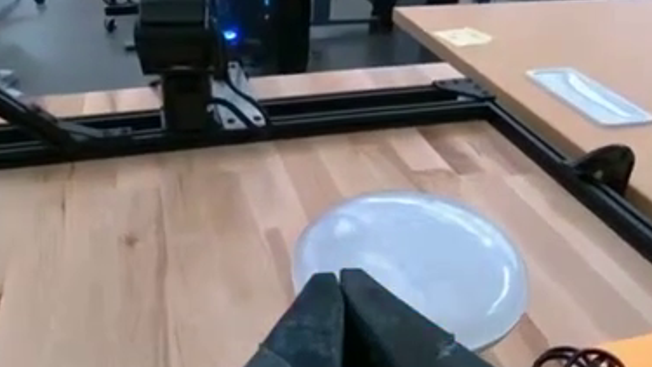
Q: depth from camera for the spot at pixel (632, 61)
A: 37 in
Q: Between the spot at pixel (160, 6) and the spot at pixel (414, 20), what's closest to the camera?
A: the spot at pixel (160, 6)
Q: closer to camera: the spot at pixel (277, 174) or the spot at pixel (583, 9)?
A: the spot at pixel (277, 174)
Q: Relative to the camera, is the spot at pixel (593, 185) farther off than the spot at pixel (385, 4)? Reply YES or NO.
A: NO
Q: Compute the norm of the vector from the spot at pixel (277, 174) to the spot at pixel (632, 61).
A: 26 in
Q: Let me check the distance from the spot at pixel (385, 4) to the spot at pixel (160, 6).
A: 121 in
